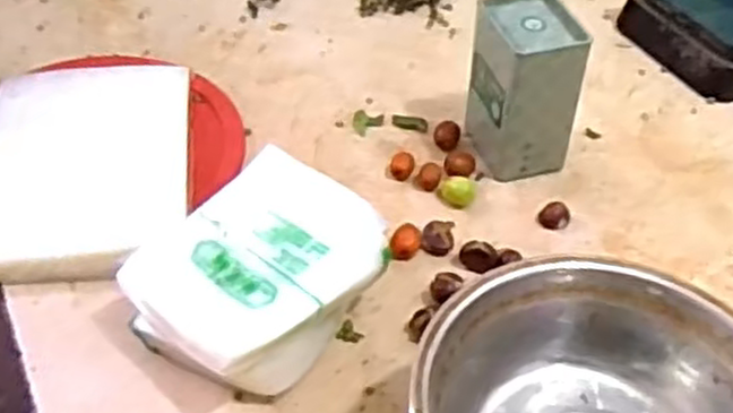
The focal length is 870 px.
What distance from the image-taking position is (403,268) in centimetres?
60.7

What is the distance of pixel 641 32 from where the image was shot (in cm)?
82.9

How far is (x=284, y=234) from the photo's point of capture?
0.544m

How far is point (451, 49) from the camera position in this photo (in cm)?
81.0

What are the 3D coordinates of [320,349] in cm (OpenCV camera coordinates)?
(-2.8, 8.8, 53.5)

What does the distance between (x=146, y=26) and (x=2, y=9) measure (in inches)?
5.41

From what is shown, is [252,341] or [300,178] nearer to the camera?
[252,341]

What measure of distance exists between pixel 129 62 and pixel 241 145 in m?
0.125

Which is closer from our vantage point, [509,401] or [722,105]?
[509,401]

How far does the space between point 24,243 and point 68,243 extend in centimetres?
2.8

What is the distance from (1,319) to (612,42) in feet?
1.945

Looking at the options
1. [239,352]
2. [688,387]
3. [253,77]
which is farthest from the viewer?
[253,77]

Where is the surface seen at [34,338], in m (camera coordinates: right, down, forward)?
(-0.211, 0.084, 0.547)

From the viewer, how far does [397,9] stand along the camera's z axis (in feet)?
2.805

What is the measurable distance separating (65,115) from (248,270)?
0.232 meters

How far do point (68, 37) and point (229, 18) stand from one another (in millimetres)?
149

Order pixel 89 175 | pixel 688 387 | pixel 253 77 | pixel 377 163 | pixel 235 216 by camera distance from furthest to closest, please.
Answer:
pixel 253 77, pixel 377 163, pixel 89 175, pixel 235 216, pixel 688 387

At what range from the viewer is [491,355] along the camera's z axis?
0.466 m

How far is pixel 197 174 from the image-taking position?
637 mm

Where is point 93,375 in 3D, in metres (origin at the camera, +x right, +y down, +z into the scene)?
(-0.169, 0.104, 0.532)

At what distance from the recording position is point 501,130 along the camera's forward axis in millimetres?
651

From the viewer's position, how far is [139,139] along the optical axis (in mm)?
646

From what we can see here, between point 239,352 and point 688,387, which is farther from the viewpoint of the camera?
point 239,352
